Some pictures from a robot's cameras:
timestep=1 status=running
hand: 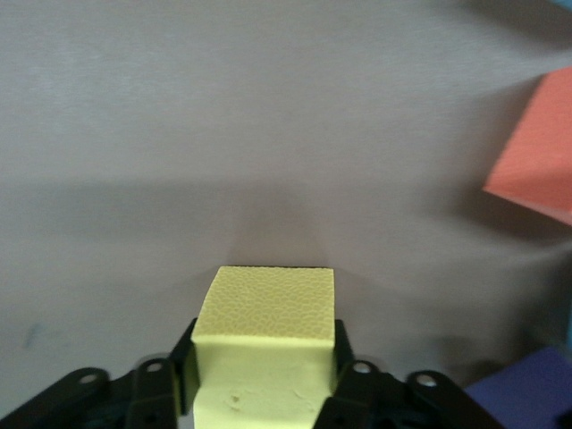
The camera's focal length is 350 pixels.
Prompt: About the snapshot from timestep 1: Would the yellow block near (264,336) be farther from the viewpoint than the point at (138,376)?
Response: yes

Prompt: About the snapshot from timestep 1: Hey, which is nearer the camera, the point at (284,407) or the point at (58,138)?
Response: the point at (284,407)

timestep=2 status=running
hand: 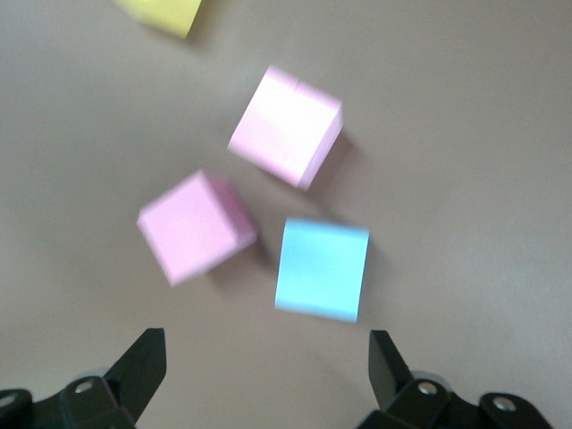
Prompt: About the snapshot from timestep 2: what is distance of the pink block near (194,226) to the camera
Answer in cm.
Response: 26.4 centimeters

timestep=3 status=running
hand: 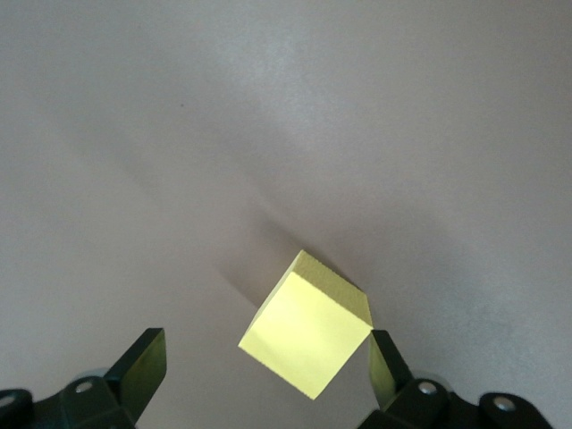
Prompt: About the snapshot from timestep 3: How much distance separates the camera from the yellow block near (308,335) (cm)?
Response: 21.4 centimeters

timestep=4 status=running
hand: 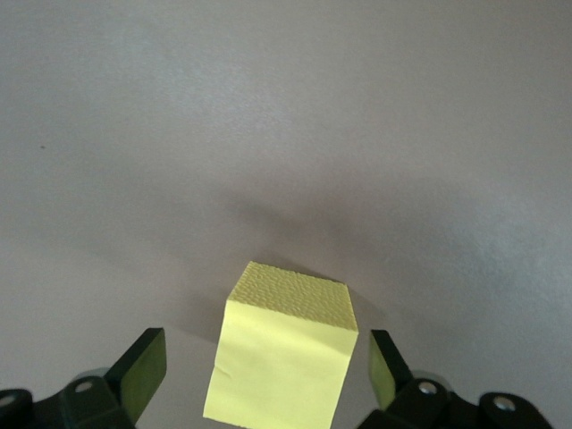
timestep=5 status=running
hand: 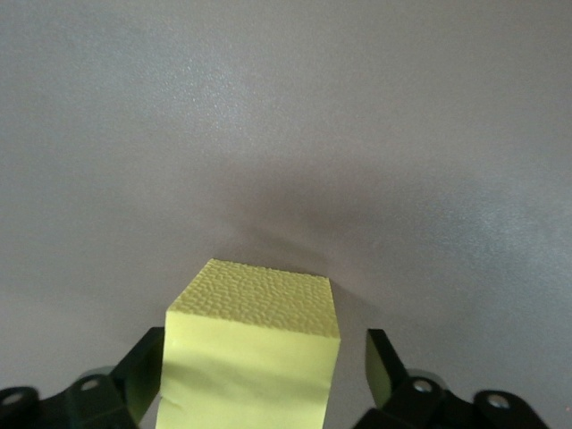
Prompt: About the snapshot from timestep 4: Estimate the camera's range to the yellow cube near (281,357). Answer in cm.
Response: 15.7 centimeters

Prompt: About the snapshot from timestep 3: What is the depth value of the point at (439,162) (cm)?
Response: 24.6 centimeters

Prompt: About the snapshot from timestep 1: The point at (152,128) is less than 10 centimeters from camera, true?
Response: no

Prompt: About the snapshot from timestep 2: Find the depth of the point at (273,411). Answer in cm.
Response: 31.7 centimeters

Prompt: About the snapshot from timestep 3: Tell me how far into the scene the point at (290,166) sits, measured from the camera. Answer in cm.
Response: 26.1 centimeters

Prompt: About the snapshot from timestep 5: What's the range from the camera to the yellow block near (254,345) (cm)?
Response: 11.9 centimeters

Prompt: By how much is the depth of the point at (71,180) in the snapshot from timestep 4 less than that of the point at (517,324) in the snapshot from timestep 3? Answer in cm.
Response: 4.4 centimeters

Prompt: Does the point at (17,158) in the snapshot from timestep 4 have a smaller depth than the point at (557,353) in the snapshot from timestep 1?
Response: no

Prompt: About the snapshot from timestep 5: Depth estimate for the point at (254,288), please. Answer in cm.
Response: 14.9 centimeters

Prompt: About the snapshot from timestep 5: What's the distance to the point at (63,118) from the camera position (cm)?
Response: 16.5 centimeters

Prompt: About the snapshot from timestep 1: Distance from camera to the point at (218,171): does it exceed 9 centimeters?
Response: yes

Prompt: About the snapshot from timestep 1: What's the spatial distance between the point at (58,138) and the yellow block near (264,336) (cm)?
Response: 14.8 centimeters

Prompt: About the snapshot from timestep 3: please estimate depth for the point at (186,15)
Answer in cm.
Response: 25.6 centimeters

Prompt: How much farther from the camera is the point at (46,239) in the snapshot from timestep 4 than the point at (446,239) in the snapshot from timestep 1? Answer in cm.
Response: 4.0 centimeters

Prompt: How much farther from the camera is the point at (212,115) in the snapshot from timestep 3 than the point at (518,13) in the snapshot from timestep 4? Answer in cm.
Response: 8.3 centimeters

